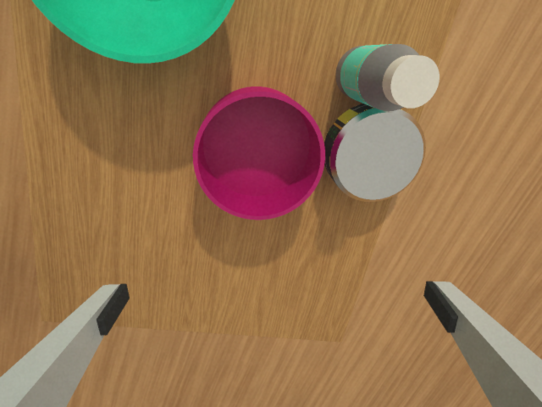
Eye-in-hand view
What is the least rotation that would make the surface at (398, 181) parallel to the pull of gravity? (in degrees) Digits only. 90
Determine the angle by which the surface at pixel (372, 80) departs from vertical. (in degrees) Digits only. 23
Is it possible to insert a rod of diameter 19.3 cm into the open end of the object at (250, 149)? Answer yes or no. no
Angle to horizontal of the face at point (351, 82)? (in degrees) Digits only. 90
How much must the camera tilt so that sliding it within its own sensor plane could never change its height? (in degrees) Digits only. 25
